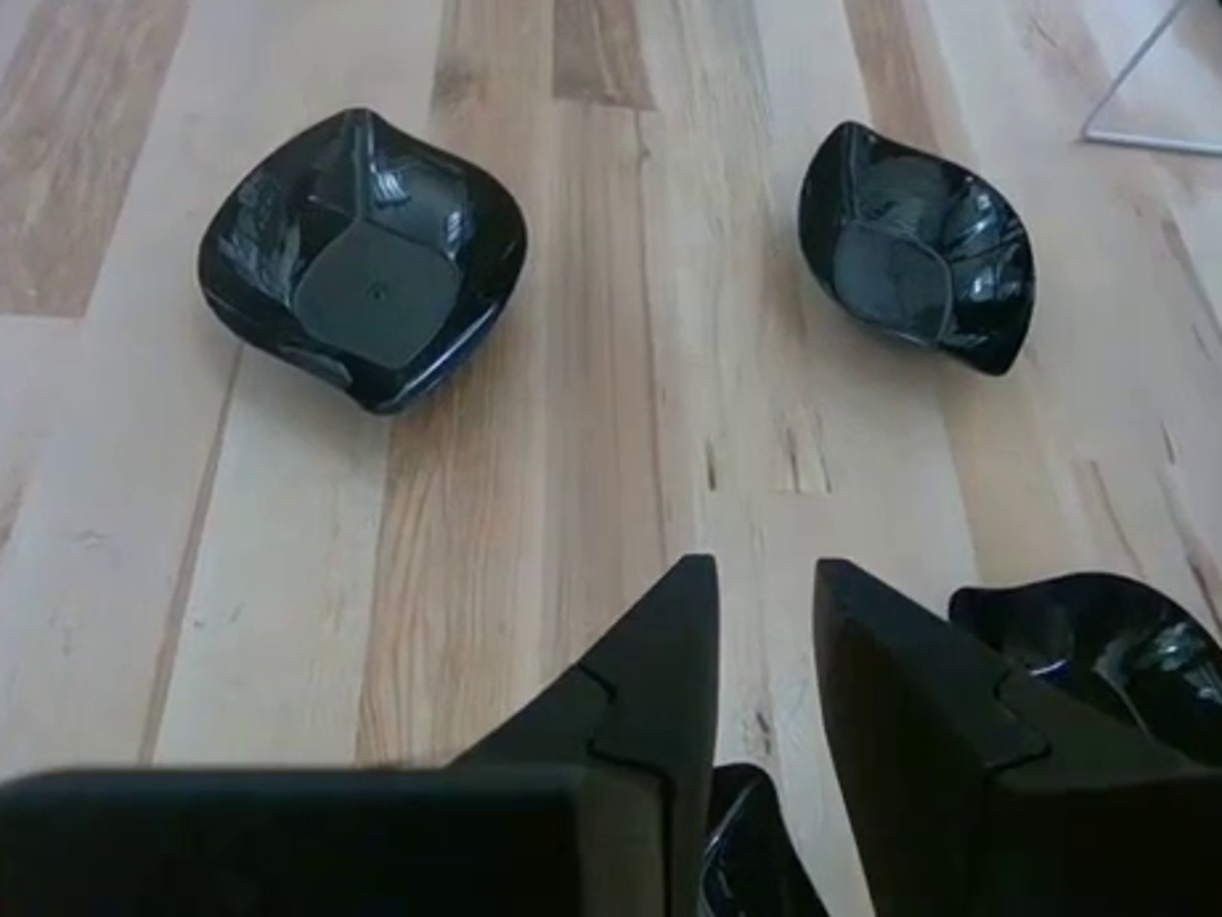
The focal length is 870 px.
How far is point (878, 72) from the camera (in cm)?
37.6
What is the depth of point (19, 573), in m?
0.210
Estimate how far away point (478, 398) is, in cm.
25.9
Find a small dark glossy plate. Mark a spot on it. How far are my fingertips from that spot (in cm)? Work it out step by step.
Where the fingertips would meet: at (767, 591), depth ≈ 10.9 cm
Small dark glossy plate: at (361, 245), depth ≈ 26.0 cm
Forward = object depth - fingertip depth = 26.0 - 10.9 = 15.1 cm
Right of the fingertips ≈ -10.8 cm
Down from the fingertips ≈ -7.9 cm
Distance = √(forward² + right² + down²) = √(15.1² + (-10.8)² + (-7.9)²) = 20.2 cm
